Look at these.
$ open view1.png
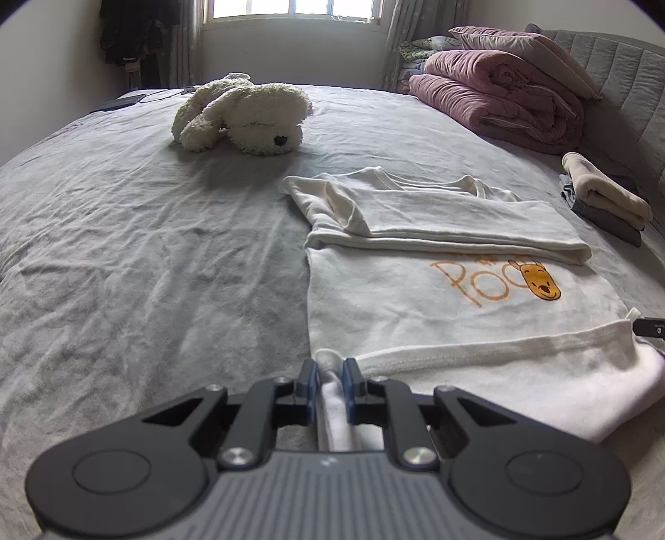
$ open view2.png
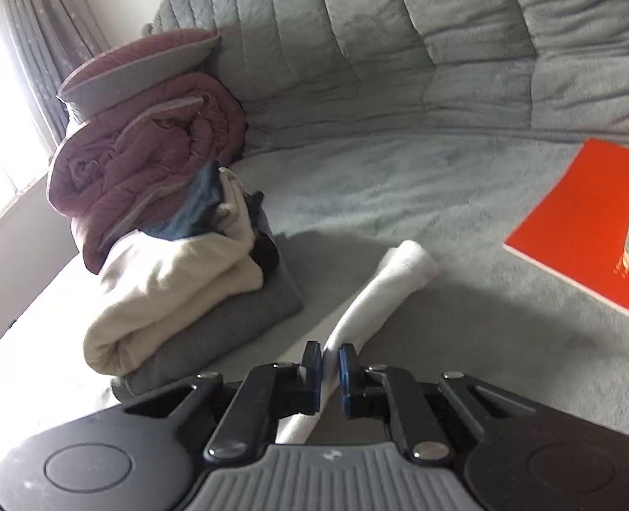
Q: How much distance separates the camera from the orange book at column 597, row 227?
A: 0.17 metres.
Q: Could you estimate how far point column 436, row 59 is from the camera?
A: 0.36 metres.
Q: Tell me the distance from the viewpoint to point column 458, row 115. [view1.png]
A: 0.82 metres.
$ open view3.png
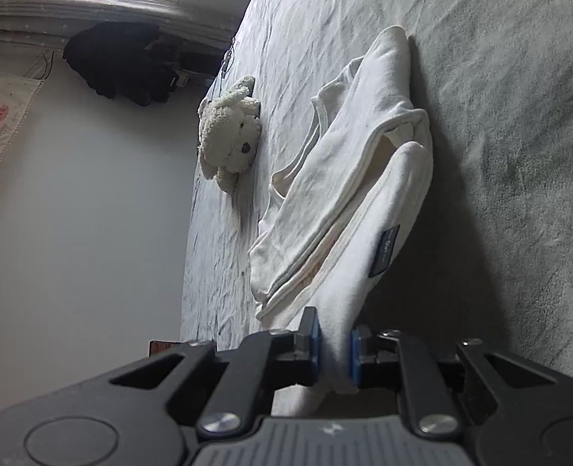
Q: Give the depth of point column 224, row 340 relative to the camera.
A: 0.70 metres.
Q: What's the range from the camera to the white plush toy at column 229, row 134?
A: 0.68 metres.
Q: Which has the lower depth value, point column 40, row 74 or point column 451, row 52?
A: Point column 451, row 52.
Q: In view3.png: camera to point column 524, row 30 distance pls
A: 0.15 metres.
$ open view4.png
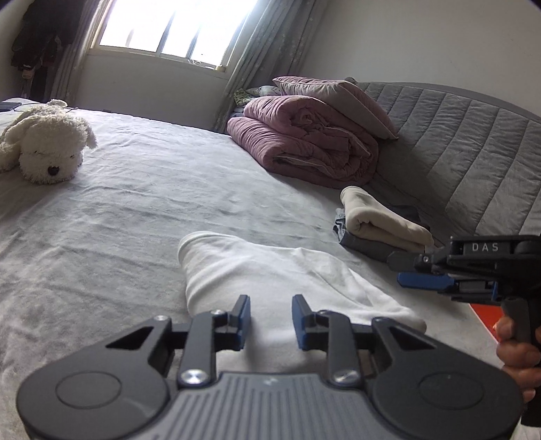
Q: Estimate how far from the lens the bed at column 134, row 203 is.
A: 0.35 metres.
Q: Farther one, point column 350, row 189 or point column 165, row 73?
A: Point column 165, row 73.
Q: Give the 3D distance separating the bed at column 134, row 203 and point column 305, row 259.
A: 0.26 metres.
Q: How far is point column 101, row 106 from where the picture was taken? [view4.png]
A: 1.85 metres.
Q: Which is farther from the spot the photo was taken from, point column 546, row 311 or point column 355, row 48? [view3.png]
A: Point column 355, row 48.
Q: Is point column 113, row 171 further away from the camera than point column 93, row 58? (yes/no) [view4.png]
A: No.
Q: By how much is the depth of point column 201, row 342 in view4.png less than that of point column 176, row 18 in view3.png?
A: 2.19 metres.
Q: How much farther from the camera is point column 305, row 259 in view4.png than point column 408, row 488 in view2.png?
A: 0.22 metres.
